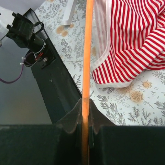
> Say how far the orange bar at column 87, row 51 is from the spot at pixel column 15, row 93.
520mm
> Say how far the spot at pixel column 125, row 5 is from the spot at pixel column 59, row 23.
345mm
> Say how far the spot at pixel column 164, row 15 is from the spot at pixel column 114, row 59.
157mm
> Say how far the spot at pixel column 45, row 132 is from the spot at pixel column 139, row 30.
305mm
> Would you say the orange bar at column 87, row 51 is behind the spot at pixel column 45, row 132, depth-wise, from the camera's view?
yes
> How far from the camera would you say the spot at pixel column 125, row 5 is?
278mm
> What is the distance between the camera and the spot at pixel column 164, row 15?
308mm
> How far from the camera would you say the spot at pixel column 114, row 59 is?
312mm
